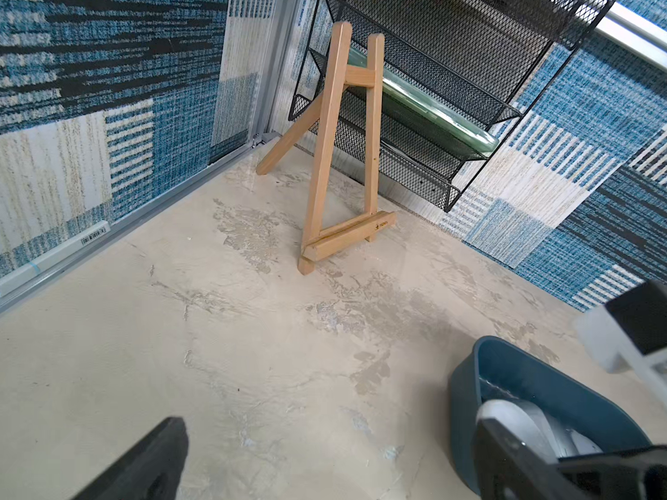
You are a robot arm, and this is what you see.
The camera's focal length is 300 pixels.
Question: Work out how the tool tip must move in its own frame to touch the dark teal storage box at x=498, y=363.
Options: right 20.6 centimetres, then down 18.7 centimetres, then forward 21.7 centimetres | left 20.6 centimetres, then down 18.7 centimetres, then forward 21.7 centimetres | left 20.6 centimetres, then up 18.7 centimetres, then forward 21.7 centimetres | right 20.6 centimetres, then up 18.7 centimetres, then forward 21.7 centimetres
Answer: right 20.6 centimetres, then down 18.7 centimetres, then forward 21.7 centimetres

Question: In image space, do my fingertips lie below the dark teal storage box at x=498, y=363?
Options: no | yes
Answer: yes

